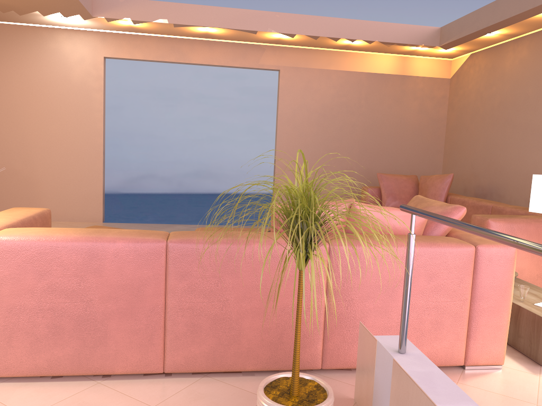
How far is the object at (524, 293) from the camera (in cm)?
273.8
